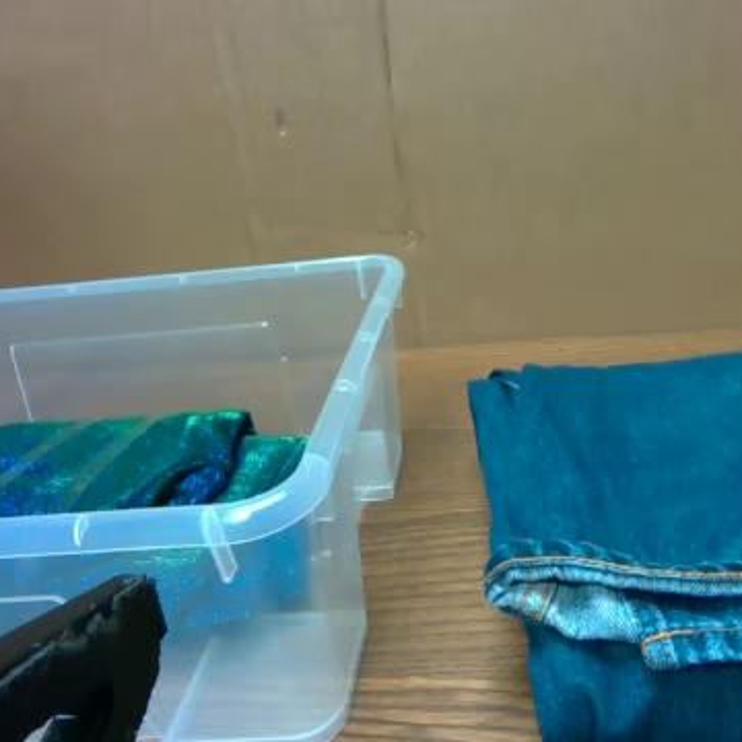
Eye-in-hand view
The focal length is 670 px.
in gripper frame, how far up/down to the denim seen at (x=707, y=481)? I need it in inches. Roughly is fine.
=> The up/down offset of the denim seen at (x=707, y=481) from the tool axis, in the tool frame, is 5 in down.
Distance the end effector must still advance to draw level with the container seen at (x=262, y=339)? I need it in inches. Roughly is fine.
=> Roughly 14 in ahead of the tips.
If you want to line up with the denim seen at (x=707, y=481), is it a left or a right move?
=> From what I can see, right.
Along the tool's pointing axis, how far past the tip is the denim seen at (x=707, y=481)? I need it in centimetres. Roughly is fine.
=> Roughly 21 cm.
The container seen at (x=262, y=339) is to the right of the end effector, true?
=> No
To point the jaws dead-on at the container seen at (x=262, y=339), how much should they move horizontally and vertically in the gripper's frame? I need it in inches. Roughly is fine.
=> Move the gripper 6 in left and 4 in down.
